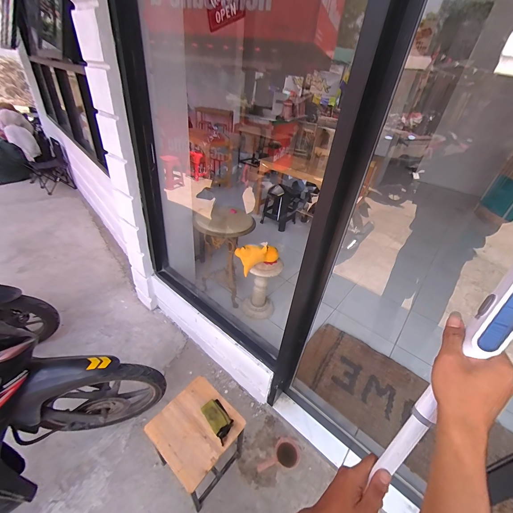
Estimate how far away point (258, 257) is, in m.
1.620
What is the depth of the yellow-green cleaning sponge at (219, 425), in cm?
98.9
